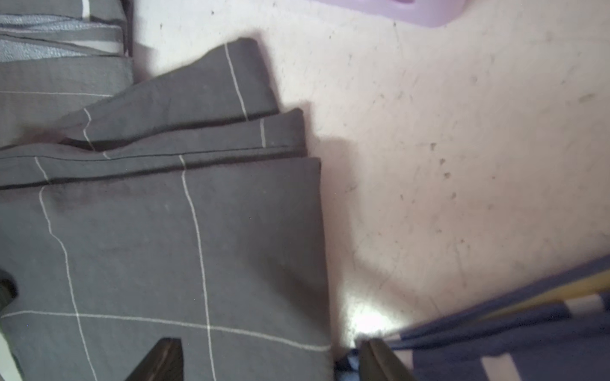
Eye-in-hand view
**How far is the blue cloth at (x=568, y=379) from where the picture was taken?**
9.6 cm

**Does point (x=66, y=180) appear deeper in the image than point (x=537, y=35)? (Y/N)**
Y

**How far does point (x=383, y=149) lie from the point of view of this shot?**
12.1 cm

